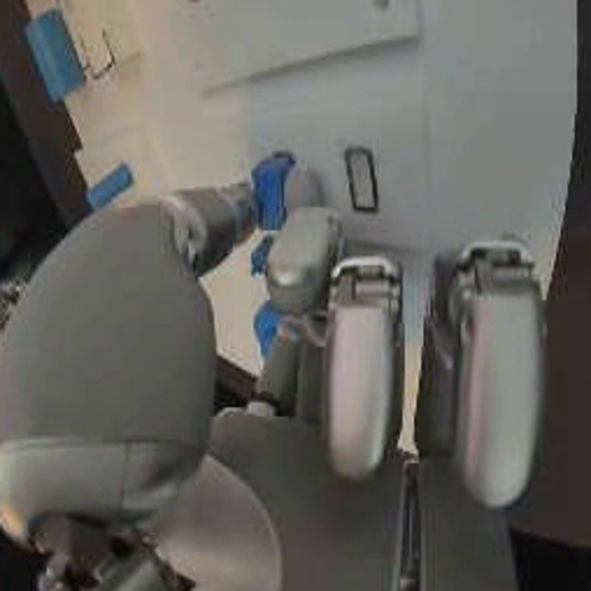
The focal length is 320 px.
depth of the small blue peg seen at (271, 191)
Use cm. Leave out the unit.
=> 12.8
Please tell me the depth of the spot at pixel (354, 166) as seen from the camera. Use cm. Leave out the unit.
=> 12.1
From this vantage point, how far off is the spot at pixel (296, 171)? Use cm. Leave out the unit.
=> 12.6
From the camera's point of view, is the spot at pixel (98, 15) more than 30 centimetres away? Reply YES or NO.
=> NO
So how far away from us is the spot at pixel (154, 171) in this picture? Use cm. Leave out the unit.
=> 20.5
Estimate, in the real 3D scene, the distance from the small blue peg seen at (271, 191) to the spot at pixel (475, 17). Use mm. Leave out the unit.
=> 93
